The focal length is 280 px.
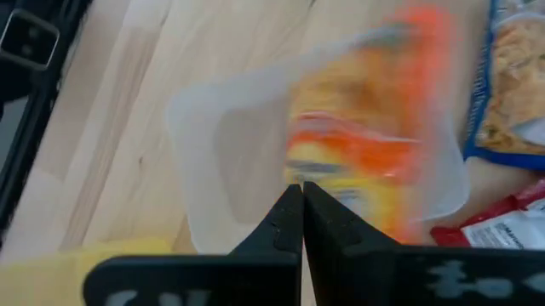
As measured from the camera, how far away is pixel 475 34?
236 mm

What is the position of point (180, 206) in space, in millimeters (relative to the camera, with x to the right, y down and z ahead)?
(-90, 52, 272)

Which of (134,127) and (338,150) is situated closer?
(338,150)

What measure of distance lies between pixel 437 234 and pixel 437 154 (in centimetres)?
6.6

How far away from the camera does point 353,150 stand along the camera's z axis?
22.6 centimetres

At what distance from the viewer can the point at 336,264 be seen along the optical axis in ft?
0.199

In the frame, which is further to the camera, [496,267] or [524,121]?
[524,121]

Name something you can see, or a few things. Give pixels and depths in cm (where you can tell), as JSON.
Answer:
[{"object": "clear tray", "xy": [213, 145]}, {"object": "orange noodle packet", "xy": [366, 145], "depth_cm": 22.7}]

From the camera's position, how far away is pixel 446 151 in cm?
23.4

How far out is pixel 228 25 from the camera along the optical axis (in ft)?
0.898

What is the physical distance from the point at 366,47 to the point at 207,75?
15.3 centimetres

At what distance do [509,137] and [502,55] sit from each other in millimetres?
61

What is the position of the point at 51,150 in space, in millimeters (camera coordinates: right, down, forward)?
(-242, -3, 301)

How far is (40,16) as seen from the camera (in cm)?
27.5

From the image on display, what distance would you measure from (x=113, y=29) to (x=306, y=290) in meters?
0.331

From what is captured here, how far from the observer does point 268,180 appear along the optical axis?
0.259 m

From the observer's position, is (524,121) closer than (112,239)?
Yes

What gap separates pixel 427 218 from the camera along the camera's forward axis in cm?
23.1
